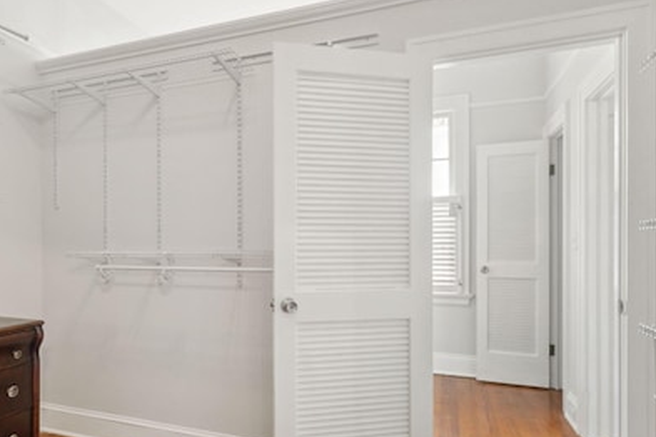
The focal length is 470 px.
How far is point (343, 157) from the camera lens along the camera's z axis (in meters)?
2.17

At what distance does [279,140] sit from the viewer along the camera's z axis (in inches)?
82.0

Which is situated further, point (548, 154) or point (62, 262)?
point (548, 154)

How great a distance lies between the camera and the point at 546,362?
416 centimetres

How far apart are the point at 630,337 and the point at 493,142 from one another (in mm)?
2707

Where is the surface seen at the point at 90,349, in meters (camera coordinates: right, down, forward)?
(-1.52, 0.84, 2.78)

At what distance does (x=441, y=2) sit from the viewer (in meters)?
2.38

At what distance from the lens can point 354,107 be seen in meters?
2.21

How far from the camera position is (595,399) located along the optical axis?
10.1 ft

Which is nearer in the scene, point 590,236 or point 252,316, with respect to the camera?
point 252,316

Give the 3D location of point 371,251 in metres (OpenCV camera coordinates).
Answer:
(0.18, 0.15, 2.19)

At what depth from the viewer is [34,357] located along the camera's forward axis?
2075 millimetres

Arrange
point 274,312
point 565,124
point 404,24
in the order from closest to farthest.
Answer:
point 274,312, point 404,24, point 565,124

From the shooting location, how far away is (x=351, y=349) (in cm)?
213

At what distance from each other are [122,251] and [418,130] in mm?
1818

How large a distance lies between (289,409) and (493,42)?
73.5 inches

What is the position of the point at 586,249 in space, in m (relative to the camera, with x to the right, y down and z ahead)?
(1.58, 0.21, 3.21)

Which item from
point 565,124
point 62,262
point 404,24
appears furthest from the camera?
point 565,124

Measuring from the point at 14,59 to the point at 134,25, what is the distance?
0.92 m

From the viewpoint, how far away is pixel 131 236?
108 inches

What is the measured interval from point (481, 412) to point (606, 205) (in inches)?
64.5

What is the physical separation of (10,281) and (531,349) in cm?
405

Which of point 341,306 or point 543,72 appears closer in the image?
point 341,306
